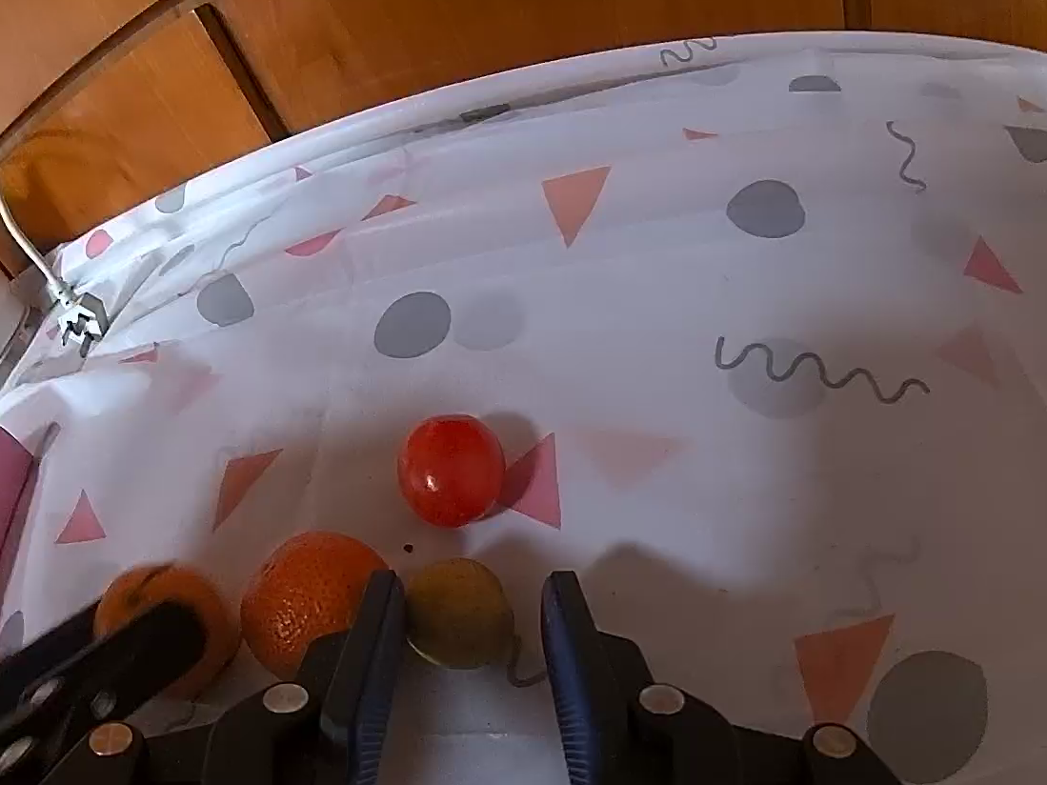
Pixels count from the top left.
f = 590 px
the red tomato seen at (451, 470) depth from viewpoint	6 in
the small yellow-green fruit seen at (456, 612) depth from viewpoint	5 in
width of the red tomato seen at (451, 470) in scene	1 in
